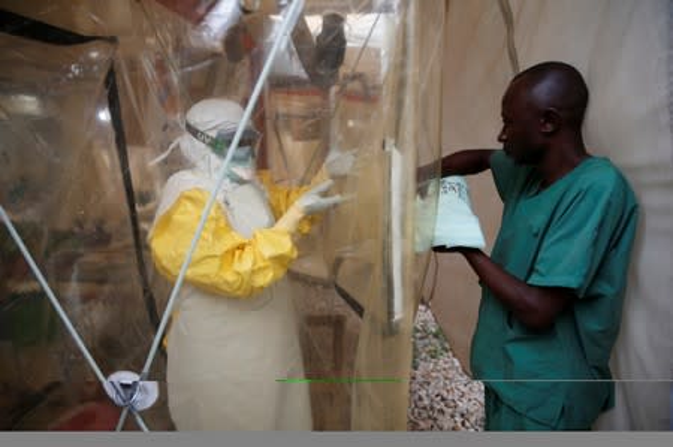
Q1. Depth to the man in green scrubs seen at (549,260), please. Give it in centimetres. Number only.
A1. 135.8

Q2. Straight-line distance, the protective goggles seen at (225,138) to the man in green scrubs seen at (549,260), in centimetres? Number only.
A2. 90.2

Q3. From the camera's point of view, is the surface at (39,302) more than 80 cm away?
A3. Yes

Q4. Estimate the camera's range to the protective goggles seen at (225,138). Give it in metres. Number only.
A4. 1.504

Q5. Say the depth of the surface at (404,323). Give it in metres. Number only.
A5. 1.360

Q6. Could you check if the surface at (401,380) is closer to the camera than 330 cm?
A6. Yes

